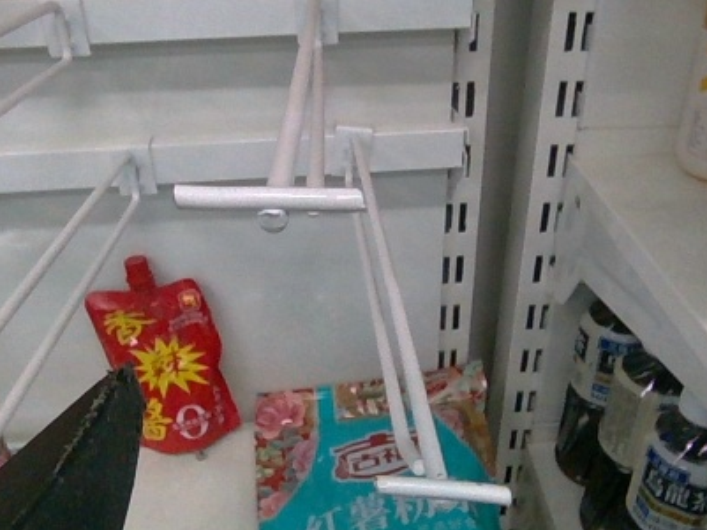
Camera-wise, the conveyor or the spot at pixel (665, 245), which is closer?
I can't spot any conveyor.
Could you estimate how far the red pouch is from the camera?
Measured from the camera, the red pouch is 57.9 cm away.
